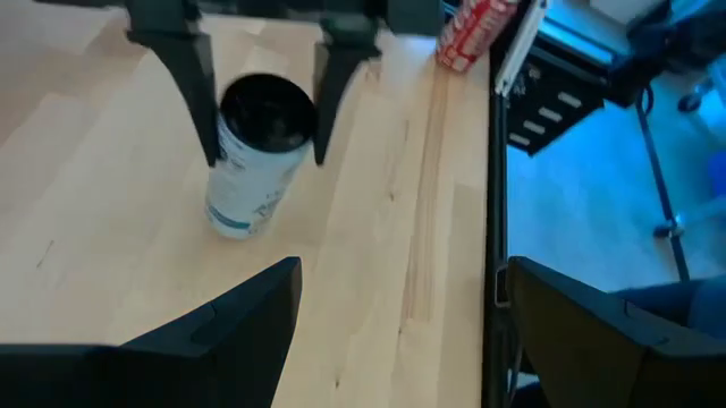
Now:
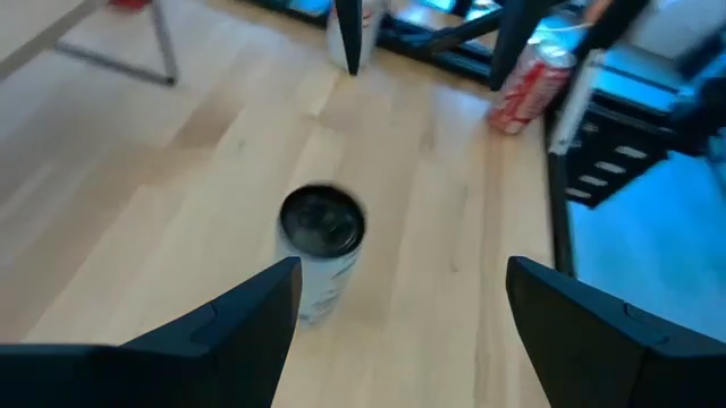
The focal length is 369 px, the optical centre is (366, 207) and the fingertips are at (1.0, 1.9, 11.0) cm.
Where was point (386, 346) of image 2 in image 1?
[322, 261]
